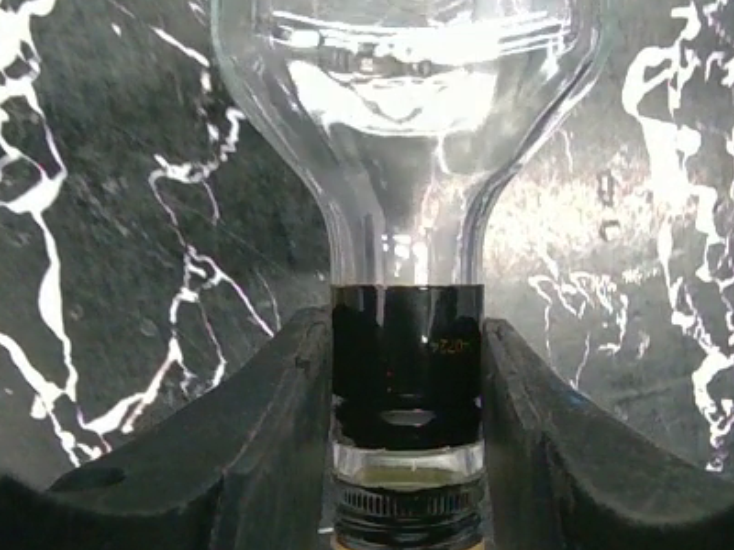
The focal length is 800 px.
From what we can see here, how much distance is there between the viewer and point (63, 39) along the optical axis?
8.92 inches

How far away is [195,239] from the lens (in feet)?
0.803

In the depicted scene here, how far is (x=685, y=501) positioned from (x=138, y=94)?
0.664 feet

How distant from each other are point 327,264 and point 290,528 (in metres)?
0.148

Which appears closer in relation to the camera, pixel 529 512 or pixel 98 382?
pixel 529 512

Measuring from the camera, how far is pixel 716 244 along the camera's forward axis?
249mm

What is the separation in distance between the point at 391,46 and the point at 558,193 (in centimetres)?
13.2

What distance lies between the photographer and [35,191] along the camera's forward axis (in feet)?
0.785

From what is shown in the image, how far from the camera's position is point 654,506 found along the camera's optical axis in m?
0.064

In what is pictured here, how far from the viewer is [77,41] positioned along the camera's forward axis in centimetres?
22.7

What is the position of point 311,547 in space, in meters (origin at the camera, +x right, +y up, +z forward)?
(-0.009, -0.044, 0.130)

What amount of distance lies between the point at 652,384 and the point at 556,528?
0.650ft

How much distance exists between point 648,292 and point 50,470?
0.667ft

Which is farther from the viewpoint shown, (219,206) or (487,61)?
(219,206)

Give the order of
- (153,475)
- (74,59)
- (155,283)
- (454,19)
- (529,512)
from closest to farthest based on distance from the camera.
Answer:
(153,475), (529,512), (454,19), (74,59), (155,283)

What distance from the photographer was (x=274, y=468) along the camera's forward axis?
0.092 m

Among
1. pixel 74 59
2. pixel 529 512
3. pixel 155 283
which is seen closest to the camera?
pixel 529 512

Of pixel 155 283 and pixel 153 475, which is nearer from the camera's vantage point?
pixel 153 475

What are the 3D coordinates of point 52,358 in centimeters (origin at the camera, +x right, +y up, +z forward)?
(-9.8, -2.6, 25.6)

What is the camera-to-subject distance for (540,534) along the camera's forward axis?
0.091 meters

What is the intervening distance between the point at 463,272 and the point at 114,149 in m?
0.137

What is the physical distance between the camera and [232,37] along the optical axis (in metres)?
0.129

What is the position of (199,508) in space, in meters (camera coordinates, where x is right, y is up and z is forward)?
(-0.013, -0.019, 0.065)
